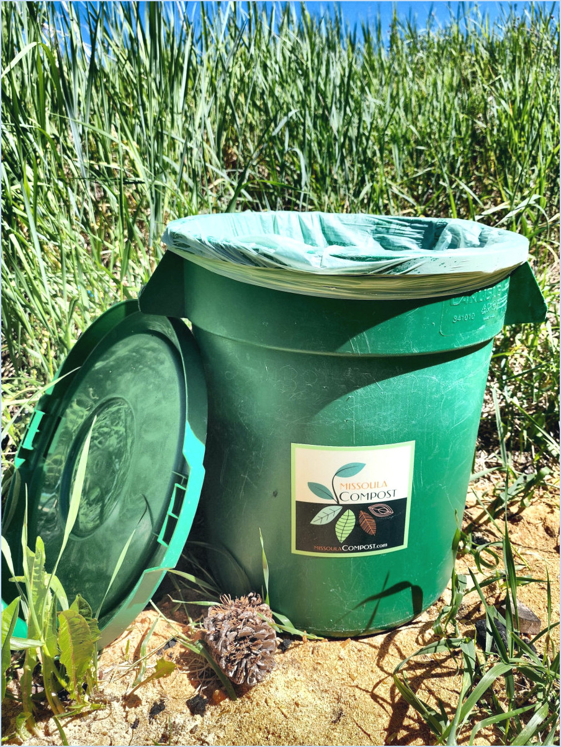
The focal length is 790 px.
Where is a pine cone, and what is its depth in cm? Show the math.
Position in the image: (241, 638)
Edge pixels: (230, 597), (252, 685)
Size in the image = √((252 − 230)² + (685 − 597)²) = 91 px
Real size ≈ 9.6 cm
Distance = focal length × real size ÷ size in the image = 790 × 9.6 ÷ 91 = 83.3 cm
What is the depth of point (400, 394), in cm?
81.5
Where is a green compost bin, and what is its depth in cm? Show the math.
Position in the image: (340, 398)
Edge pixels: (334, 634), (345, 216)
Size in the image = √((345 − 334)² + (634 − 216)²) = 418 px
Real size ≈ 44.5 cm
Distance = focal length × real size ÷ size in the image = 790 × 44.5 ÷ 418 = 84.1 cm
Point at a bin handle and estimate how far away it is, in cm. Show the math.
Position in the image: (165, 288)
Edge pixels: (158, 314), (174, 252)
Size in the image = √((174 − 158)² + (314 − 252)²) = 64 px
Real size ≈ 7.4 cm
Distance = focal length × real size ÷ size in the image = 790 × 7.4 ÷ 64 = 91.3 cm
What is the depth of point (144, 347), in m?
0.942
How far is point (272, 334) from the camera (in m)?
0.794
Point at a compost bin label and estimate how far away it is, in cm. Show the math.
Position in the image: (350, 499)
Edge pixels: (292, 518), (411, 478)
Size in the image = √((411 − 292)² + (518 − 478)²) = 126 px
Real size ≈ 13.5 cm
Distance = focal length × real size ÷ size in the image = 790 × 13.5 ÷ 126 = 84.6 cm
